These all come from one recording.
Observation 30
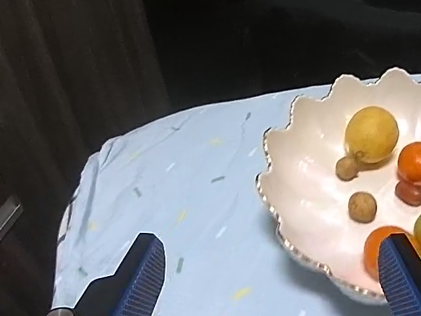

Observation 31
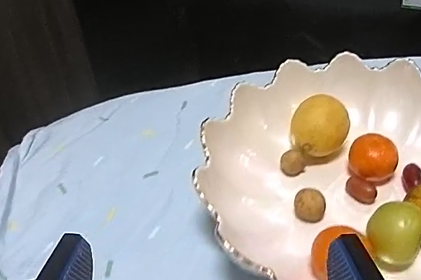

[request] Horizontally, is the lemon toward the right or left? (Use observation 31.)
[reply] right
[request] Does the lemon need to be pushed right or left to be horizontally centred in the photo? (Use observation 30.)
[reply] left
